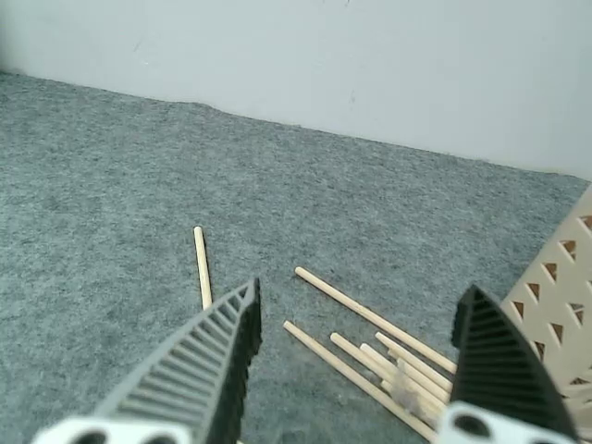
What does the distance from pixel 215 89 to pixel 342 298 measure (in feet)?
0.911

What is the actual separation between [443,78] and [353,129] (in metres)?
0.102

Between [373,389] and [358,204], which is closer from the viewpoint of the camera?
[373,389]

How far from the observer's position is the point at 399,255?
12.71 inches

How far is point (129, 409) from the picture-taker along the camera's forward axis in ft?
0.256

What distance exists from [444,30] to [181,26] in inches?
9.83

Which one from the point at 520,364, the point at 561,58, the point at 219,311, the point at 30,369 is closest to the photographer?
the point at 520,364

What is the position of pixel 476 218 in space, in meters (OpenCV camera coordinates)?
(0.166, -0.003, 0.382)

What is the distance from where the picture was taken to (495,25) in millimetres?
389

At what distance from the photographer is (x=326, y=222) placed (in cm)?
33.7

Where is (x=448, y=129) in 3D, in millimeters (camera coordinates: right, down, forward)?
(167, -101, 456)

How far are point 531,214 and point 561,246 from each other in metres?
0.214

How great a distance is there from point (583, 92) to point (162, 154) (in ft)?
1.378

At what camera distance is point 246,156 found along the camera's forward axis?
390 mm

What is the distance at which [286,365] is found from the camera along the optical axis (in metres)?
0.233

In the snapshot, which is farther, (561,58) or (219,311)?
(561,58)

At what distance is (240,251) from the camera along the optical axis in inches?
11.61

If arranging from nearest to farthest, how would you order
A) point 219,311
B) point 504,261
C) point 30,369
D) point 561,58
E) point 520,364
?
point 520,364 → point 219,311 → point 30,369 → point 504,261 → point 561,58

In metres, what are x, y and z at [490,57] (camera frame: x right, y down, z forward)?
(0.191, -0.160, 0.407)

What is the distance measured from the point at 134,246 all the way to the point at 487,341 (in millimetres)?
237

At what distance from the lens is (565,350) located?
7.94 inches

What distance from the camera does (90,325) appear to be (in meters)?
0.230

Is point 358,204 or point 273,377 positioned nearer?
point 273,377
